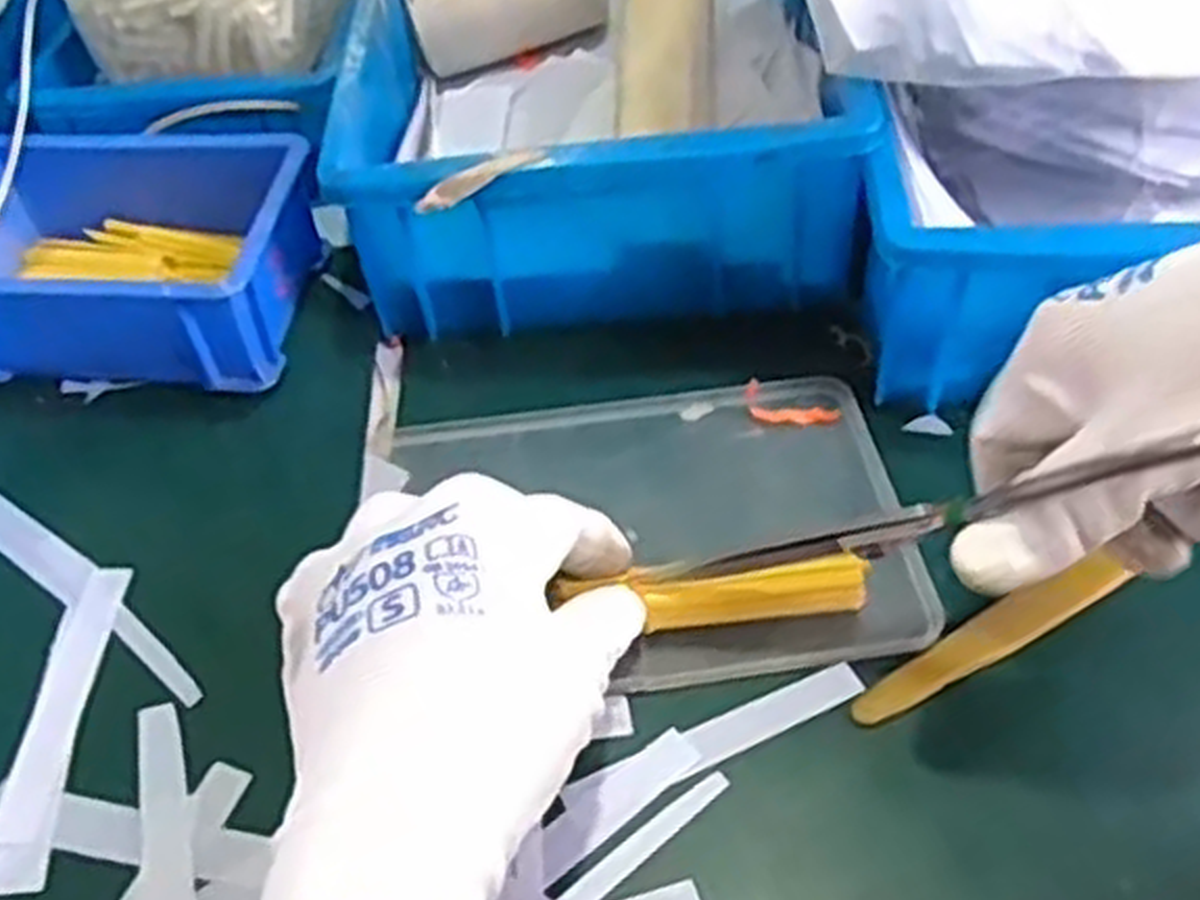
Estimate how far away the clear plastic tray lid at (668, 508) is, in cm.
40.9
